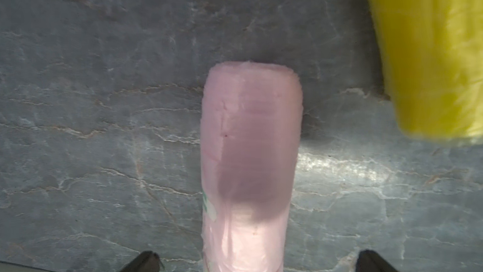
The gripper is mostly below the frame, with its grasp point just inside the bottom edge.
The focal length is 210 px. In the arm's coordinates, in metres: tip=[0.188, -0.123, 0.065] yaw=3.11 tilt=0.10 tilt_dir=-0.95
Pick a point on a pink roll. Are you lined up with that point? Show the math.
Pink roll: at (250, 185)
Where the gripper would land: (254, 240)
Offset right in the picture ≈ -0.002 m
Offset up in the picture ≈ 0.031 m
Picture right, in the arm's axes = (cos(yaw), sin(yaw)) = (cos(3.11), sin(3.11)) = (-1.000, 0.032)
Picture up, in the arm's axes = (-sin(yaw), cos(yaw)) = (-0.032, -1.000)
Move = offset right × picture right + offset up × picture up = -0.002 × (-1.000, 0.032) + 0.031 × (-0.032, -1.000) = (0.001, -0.031) m
Goal = tip + move = (0.188, -0.123) + (0.001, -0.031) = (0.189, -0.154) m
Distance to move = √(0.001² + (-0.031)²) = 0.031 m
Lined up (within 0.02 m)? 0.031 ≥ 0.02, so no
